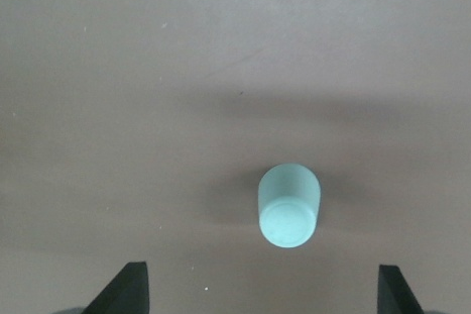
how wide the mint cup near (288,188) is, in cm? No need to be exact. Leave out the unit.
6

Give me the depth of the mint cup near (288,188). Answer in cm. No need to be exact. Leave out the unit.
40

